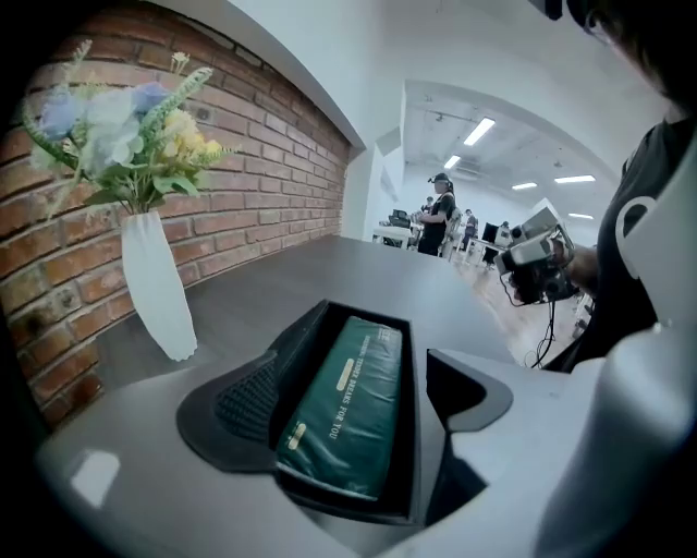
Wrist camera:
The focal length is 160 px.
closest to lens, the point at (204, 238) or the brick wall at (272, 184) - The point at (204, 238)
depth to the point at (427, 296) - 0.459 m
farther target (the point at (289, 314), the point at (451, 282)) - The point at (451, 282)
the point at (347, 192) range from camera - 1.136 m
